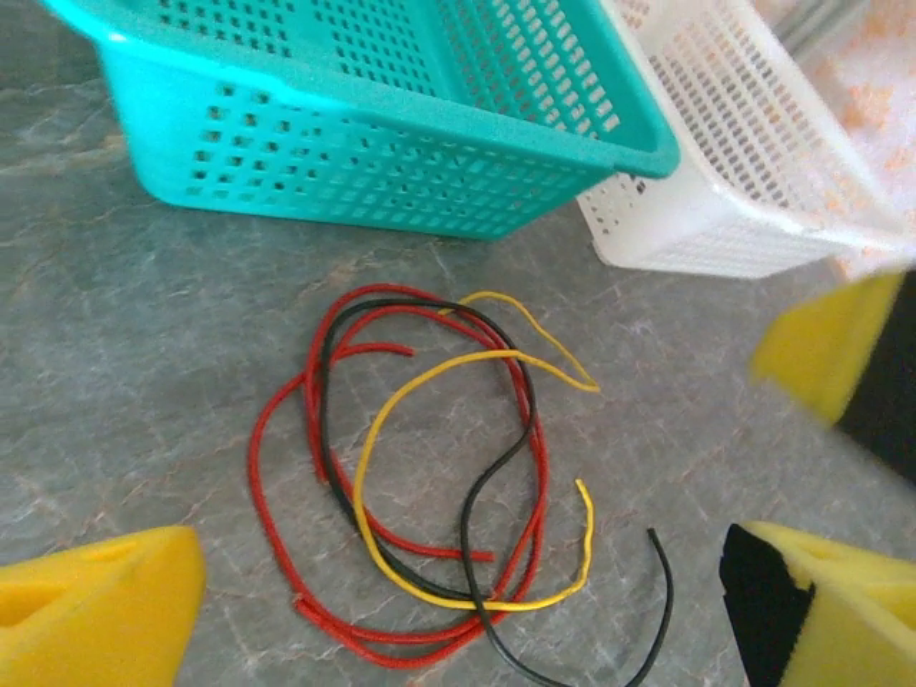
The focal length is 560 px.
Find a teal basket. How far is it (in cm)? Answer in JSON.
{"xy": [452, 118], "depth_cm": 19.2}
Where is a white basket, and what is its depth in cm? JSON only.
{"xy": [749, 168], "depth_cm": 49.3}
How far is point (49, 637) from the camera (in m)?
0.062
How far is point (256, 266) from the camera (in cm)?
25.1
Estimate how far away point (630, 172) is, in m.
0.244
